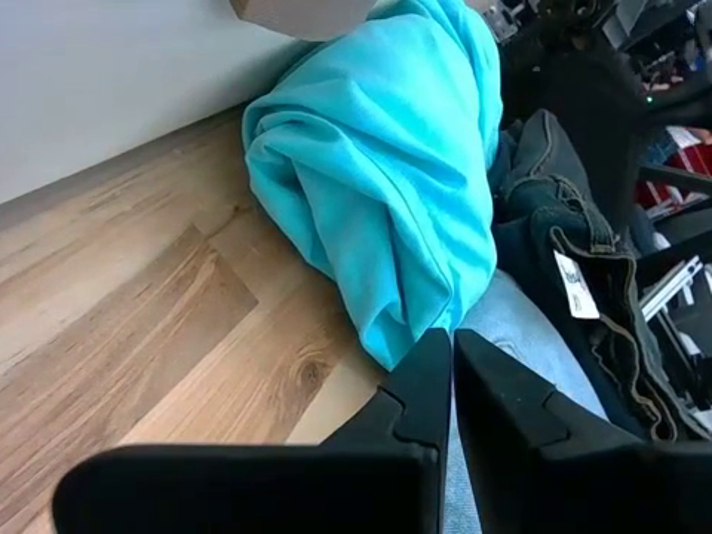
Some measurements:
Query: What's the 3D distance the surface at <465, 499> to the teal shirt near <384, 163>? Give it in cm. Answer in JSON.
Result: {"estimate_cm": 11.6}
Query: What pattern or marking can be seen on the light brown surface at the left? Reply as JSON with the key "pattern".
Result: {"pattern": "wood grain"}
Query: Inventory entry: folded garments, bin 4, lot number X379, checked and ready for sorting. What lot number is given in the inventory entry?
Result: Lot number X379
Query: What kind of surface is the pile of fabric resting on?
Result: It is resting on a light brown surface with a wood-grain look.
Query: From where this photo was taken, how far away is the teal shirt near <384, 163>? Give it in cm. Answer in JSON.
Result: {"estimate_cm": 16.4}
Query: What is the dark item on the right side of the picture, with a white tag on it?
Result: It is a piece of dark denim clothing, probably a pair of jeans.
